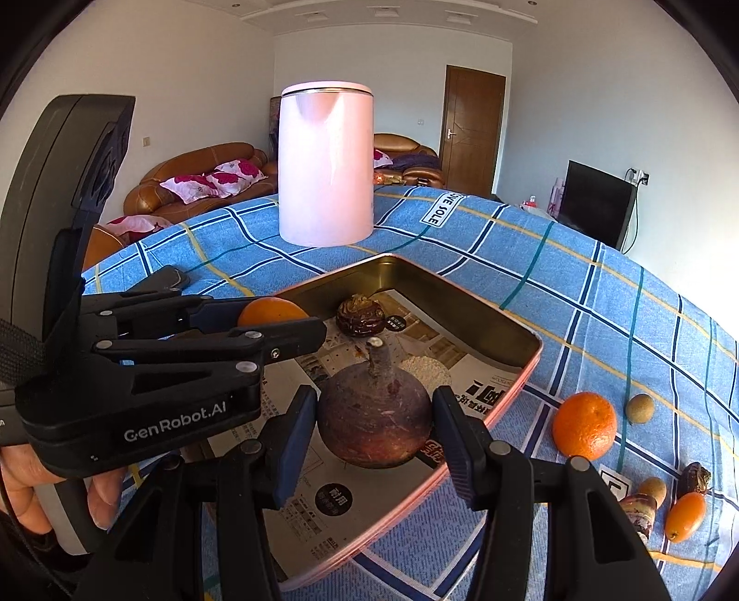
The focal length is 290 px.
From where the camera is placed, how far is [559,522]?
1.93 inches

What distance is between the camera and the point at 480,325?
195 millimetres

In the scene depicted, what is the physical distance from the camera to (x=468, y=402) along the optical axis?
0.17 meters

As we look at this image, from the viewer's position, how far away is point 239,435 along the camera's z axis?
0.14 meters

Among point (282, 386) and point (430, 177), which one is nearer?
point (282, 386)

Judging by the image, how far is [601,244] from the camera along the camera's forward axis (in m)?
0.29

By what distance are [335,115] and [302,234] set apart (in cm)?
15.7

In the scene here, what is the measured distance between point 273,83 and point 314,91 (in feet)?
14.90

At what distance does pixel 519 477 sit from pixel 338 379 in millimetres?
78

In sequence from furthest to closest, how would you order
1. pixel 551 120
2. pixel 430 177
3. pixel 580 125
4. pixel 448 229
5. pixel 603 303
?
pixel 430 177 > pixel 551 120 > pixel 580 125 > pixel 448 229 > pixel 603 303

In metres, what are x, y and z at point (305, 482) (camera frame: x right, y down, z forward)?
(-0.035, 0.085, 0.127)

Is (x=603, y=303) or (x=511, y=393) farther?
(x=603, y=303)

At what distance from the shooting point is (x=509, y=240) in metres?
0.33

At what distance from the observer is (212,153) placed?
86.81 inches

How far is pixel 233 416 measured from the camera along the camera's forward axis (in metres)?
0.07

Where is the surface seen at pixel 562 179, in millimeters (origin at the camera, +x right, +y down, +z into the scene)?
(1493, -1095, 1672)

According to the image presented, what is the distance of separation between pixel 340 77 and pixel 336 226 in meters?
4.23

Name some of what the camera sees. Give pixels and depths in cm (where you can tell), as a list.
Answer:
- stubby stem [376,358]: 10.5 cm
- small oval orange fruit [686,516]
- small brown round fruit [640,408]
